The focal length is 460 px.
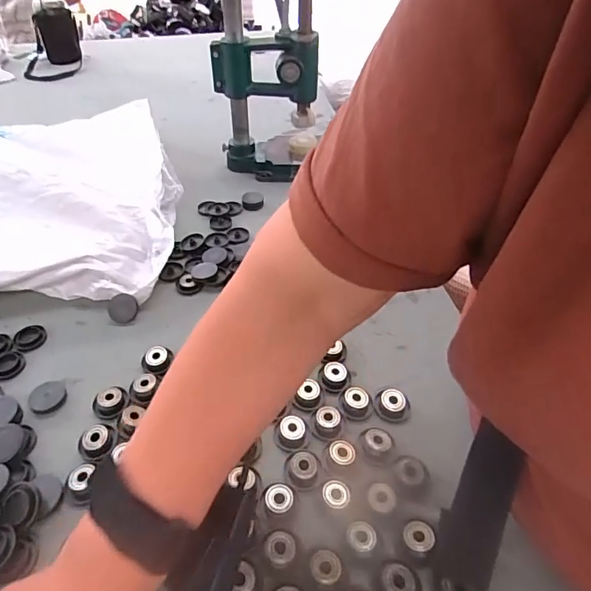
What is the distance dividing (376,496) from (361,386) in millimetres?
108

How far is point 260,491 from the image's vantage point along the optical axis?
1.296 feet

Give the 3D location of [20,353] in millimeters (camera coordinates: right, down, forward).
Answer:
(-291, 58, 485)

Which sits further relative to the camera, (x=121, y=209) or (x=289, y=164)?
(x=289, y=164)

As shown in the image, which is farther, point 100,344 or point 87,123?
point 87,123

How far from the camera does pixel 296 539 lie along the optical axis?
0.366m

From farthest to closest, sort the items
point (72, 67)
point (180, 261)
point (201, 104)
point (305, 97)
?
point (72, 67), point (201, 104), point (305, 97), point (180, 261)

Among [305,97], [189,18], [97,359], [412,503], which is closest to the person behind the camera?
[412,503]

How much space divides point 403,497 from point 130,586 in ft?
0.707

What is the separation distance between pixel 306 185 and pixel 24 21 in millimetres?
2152

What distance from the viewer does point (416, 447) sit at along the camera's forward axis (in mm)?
418

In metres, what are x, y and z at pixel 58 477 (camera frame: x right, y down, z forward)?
(-0.197, 0.146, 0.394)

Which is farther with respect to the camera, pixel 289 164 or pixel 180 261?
pixel 289 164

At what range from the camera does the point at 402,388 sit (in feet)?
1.513

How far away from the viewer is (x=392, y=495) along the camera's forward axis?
38.8 cm

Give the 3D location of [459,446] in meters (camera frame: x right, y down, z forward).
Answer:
(0.135, 0.122, 0.414)

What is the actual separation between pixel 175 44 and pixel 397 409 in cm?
148.4

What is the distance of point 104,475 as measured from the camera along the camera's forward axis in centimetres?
26.3

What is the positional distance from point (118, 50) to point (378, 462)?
149.0cm

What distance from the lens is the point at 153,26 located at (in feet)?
5.332

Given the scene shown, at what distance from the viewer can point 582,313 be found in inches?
6.75

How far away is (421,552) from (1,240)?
598 millimetres

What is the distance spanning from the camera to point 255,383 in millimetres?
269
